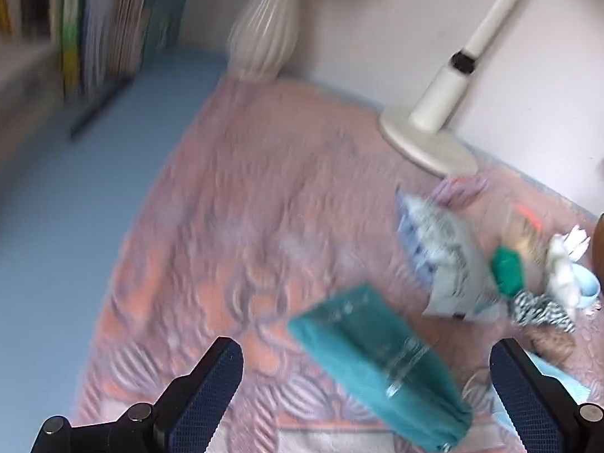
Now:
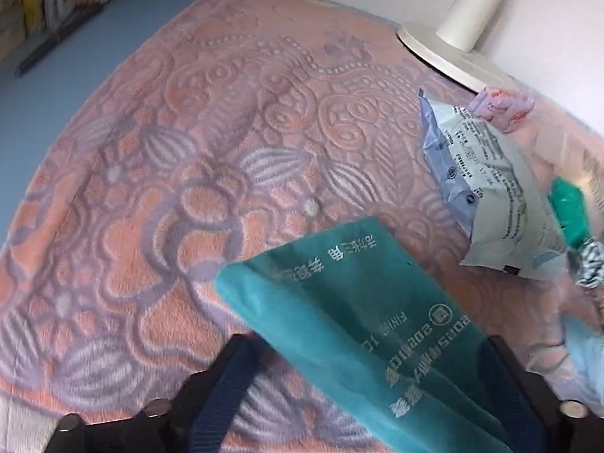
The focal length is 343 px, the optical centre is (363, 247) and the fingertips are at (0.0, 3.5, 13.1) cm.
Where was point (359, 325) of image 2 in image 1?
[365, 349]
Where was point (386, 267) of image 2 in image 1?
[377, 315]
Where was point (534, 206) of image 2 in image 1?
[474, 272]
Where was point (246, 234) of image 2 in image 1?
[289, 295]
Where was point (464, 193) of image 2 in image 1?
[426, 264]
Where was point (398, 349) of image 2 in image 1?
[387, 363]
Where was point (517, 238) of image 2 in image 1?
[461, 295]
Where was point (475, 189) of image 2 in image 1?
[433, 262]
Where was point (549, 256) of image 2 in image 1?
[487, 305]
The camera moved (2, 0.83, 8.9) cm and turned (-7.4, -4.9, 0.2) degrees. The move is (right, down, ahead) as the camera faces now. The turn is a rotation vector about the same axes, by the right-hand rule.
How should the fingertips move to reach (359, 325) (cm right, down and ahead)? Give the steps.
Match in image 1: (365, 349)
Lens distortion: small
Corrected for the turn = (365, 349) rotated by (7.4, 4.9, -0.2) degrees = (394, 303)
Shift in x = 394 - 359 = 35 px
Pixels from centre = 394 - 363 = 31 px
Depth = (focal length · move right - pixels from centre · move ahead) / shift = (343 · 2 - 31 · 8.9) / 35 = (686 - 275.9) / 35 = 410.1 / 35 = 11.7 cm
Right of the camera = (x - centre x) · depth / focal length = (359 - 363) · 11.7 / 343 = -0.1 cm
Down from the camera = (y - centre y) · depth / focal length = (325 - 247) · 11.7 / 343 = 2.7 cm
Offset = (right, down, depth) - fingertips = (-0.1, 2.7, 11.7) - (0.0, 3.5, 13.1) = (-0.1, -0.8, -1.4) cm
Would the fingertips close on that exact spot? maybe
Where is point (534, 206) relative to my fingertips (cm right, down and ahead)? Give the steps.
Match in image 1: (474, 272)
Lens distortion: too large to triangulate
Depth ≈ 16.6 cm
Right of the camera ≈ 9.1 cm
Down from the camera ≈ -2.2 cm
Offset = (right, down, depth) - fingertips = (9.1, -2.2, 16.6) - (0.0, 3.5, 13.1) = (9.1, -5.7, 3.5) cm
Would the fingertips close on that exact spot? no
